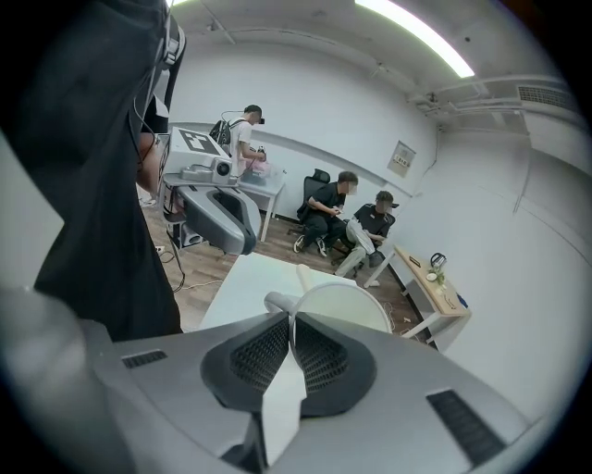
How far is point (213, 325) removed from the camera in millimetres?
344

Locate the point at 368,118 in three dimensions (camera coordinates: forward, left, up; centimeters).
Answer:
(166.7, -123.4, 197.9)

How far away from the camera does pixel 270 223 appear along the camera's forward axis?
101.75 inches

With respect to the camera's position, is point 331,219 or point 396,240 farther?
point 396,240

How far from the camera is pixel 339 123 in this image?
5.807 ft

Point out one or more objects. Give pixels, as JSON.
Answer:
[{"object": "cup", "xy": [347, 301]}]

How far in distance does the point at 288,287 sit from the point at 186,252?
5.058 feet

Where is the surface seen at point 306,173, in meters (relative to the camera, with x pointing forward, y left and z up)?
(2.301, -0.254, 1.188)

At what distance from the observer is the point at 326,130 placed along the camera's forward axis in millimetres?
1854

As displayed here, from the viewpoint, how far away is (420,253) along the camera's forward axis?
1966 millimetres

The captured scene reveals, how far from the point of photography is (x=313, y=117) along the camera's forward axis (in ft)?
5.731

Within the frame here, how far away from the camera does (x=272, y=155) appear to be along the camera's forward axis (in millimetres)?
2157

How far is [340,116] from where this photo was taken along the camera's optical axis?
1.701 m

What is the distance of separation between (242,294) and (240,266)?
137mm

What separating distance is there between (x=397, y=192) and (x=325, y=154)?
1.628 metres

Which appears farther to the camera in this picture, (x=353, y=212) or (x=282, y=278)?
(x=353, y=212)

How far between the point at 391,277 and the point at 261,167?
2985 millimetres

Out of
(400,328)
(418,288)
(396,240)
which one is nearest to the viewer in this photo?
(400,328)
